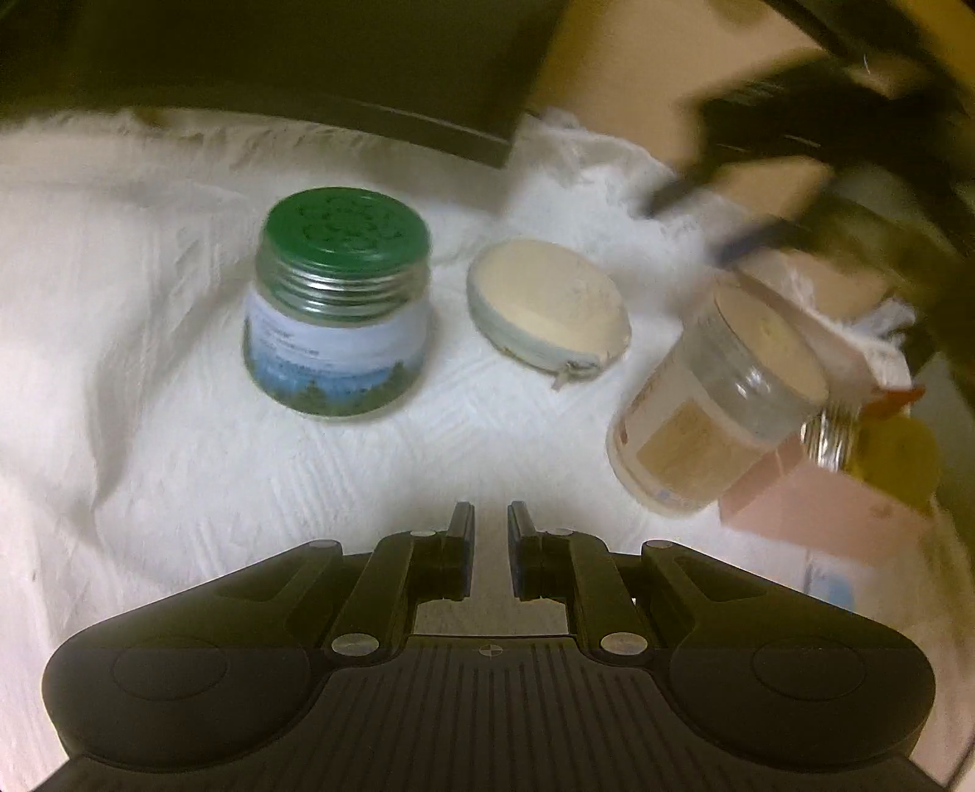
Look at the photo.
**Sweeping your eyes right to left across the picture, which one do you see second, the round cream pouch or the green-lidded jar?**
The green-lidded jar.

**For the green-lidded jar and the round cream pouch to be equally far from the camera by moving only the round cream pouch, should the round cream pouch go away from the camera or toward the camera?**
Toward the camera.

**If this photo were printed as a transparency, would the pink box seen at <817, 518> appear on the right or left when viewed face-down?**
Left.

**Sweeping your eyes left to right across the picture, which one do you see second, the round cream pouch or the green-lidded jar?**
The round cream pouch.

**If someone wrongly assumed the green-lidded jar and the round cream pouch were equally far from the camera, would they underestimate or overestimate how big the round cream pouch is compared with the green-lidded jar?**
Underestimate.

